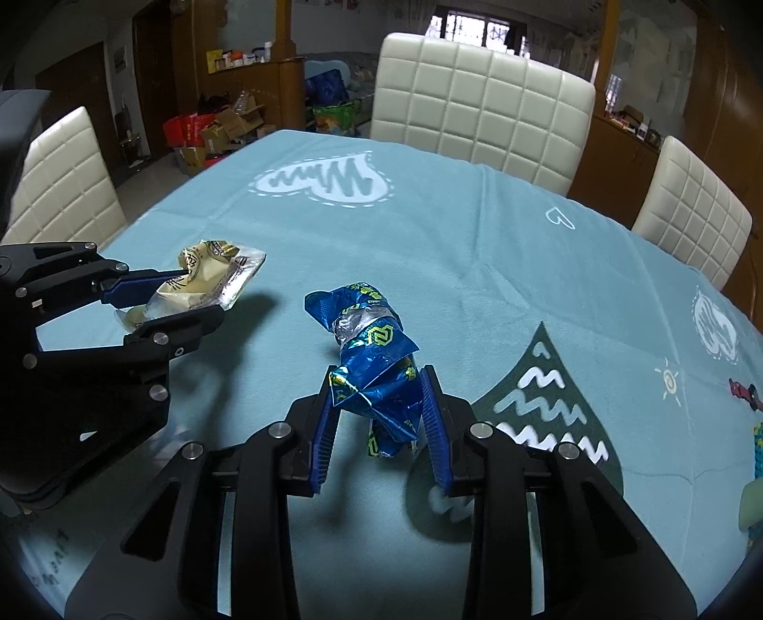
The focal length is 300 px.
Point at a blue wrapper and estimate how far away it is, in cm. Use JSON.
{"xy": [375, 382], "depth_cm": 9.7}
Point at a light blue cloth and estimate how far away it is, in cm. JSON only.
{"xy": [478, 257], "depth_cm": 24.1}
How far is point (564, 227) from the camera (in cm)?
29.7
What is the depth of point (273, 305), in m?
0.193
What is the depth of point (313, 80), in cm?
193.3
